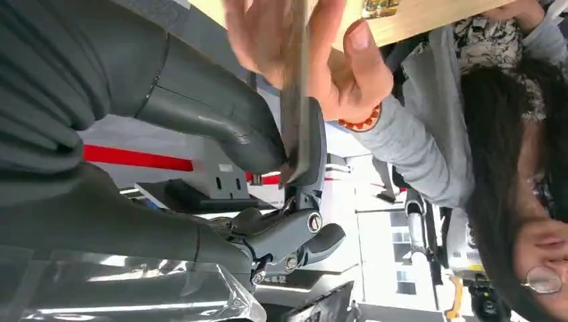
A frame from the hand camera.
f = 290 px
- Find the distance between the surface at [455, 19] and the camera.
- 472mm
